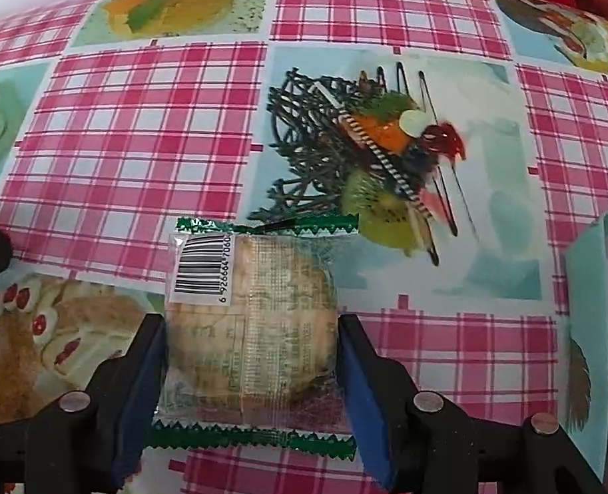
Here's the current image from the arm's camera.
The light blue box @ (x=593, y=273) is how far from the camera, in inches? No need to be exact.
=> Looks like 4 inches.
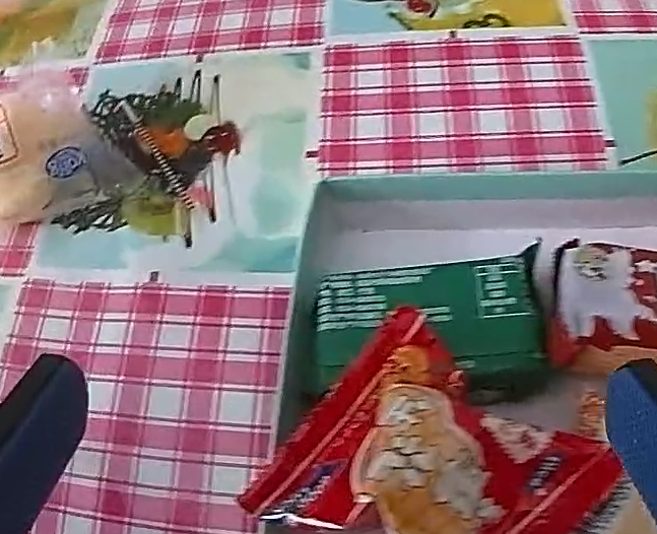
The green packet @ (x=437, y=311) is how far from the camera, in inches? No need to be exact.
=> Looks like 8 inches.
